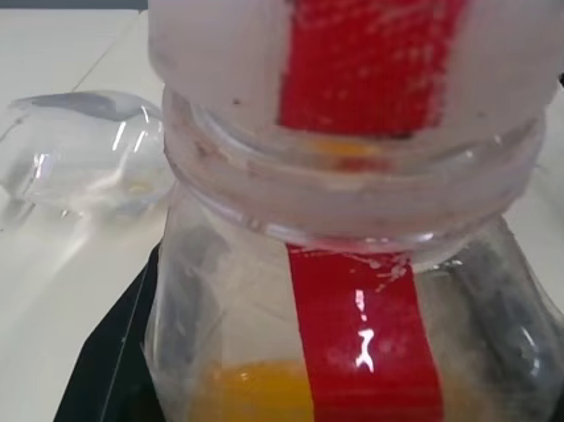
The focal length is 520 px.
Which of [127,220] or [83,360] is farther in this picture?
[127,220]

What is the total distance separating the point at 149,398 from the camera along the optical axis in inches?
2.45

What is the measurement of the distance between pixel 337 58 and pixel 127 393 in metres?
0.06

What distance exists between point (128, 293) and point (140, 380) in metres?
0.01

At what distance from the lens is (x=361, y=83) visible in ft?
0.26

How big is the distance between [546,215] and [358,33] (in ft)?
0.91

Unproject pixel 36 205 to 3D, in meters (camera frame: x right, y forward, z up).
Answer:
(-0.145, 0.300, 0.004)

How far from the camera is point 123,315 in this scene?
6.9 cm

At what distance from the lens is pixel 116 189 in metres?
0.28

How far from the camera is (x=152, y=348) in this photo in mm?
65

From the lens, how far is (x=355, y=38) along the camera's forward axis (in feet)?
0.26

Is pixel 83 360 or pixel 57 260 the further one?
pixel 57 260

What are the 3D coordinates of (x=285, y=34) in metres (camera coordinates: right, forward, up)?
(0.001, 0.079, 0.027)

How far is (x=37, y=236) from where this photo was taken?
0.927 ft

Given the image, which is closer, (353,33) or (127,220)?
(353,33)

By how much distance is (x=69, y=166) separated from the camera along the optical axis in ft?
0.92

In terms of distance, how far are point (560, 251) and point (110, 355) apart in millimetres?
282

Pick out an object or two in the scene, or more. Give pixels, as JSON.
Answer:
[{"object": "nearby wine glass", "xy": [86, 156]}]
